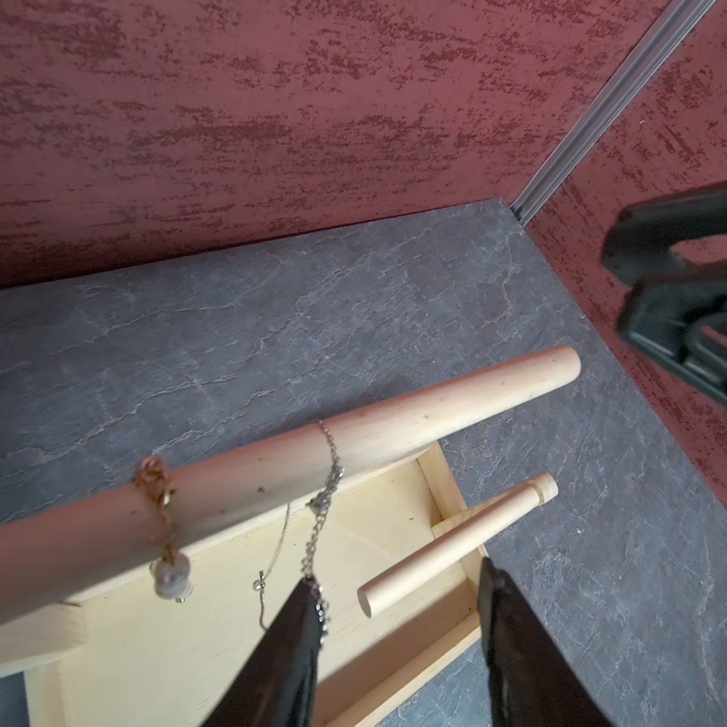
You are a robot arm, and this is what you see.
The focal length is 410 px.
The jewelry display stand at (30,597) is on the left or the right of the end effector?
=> Easy: left.
